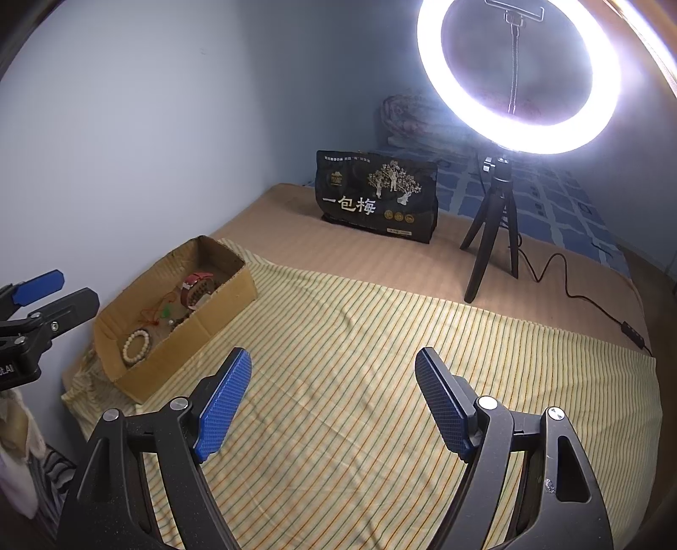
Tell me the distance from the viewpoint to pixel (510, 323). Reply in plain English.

It's about 29.1 cm away.

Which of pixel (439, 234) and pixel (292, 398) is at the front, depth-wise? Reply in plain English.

I'd say pixel (292, 398).

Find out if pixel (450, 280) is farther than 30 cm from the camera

yes

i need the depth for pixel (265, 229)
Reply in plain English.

Its depth is about 53.3 cm.

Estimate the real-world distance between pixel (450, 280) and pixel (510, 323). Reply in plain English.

Best guess: 11.6 cm.

